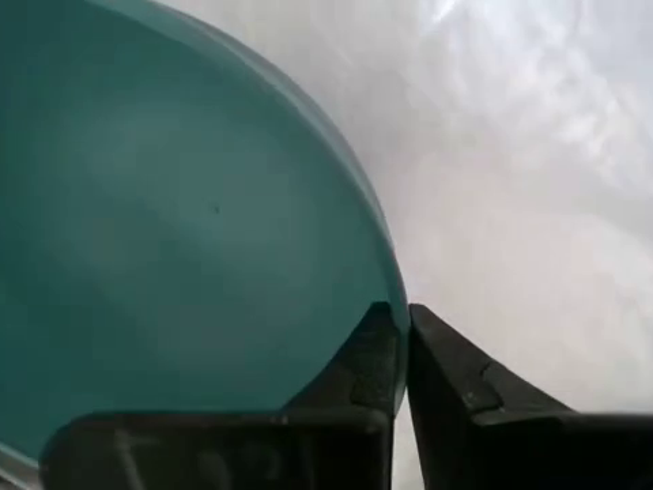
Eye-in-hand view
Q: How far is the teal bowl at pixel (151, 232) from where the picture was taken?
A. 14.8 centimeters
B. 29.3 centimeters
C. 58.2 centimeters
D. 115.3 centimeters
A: A.
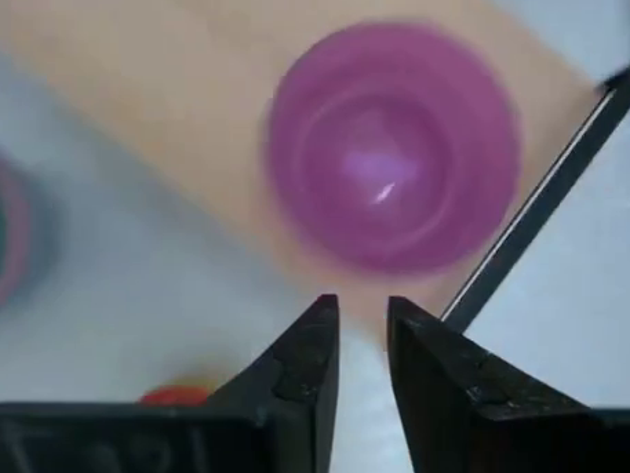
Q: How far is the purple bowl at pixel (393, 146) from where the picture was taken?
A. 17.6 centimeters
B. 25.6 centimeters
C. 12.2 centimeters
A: B.
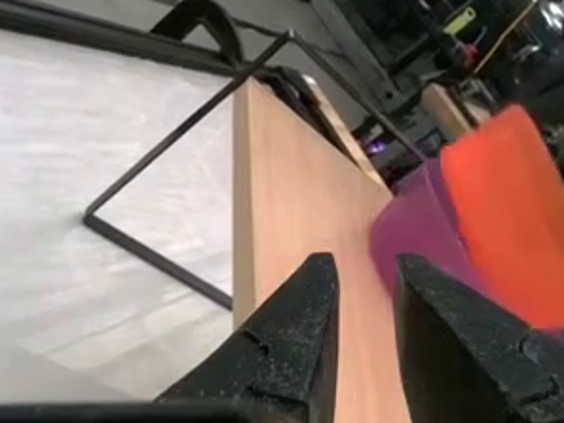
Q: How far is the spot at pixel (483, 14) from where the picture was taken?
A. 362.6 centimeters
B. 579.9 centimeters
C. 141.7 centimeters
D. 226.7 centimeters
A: A.
